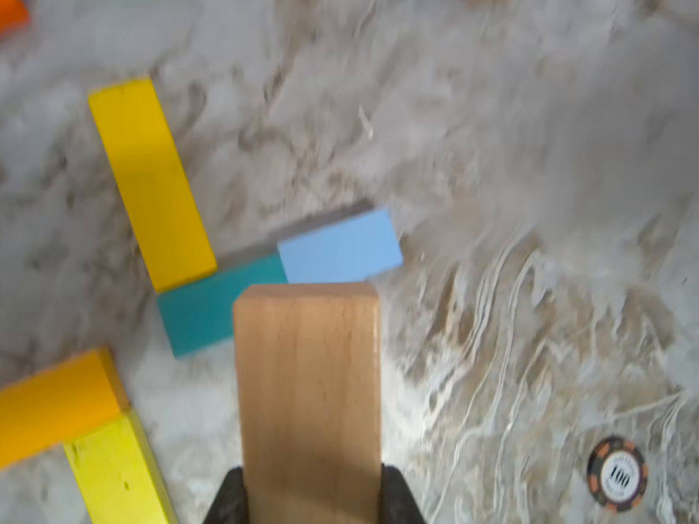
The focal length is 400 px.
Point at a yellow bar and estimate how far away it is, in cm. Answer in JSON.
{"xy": [112, 455], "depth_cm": 17.4}
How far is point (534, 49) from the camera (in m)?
0.24
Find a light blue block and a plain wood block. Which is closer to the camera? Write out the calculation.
Light blue block: at (351, 249), depth ≈ 19.8 cm
Plain wood block: at (308, 330), depth ≈ 7.7 cm
Depths: 7.7 < 19.8
Closer: plain wood block
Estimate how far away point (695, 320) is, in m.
0.25
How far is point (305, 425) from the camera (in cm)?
8.0
